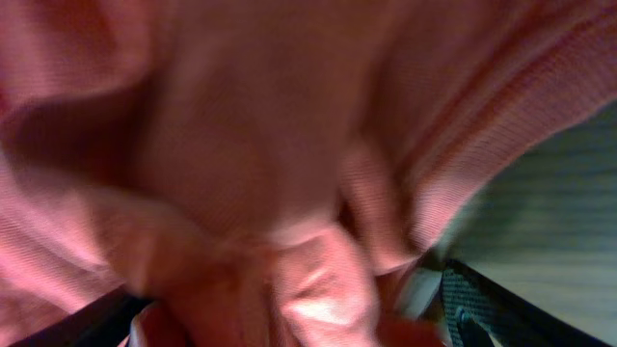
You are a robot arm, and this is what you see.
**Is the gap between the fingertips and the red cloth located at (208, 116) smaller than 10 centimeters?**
yes

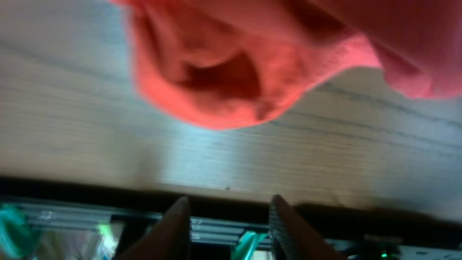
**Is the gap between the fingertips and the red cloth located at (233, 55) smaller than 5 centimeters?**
no

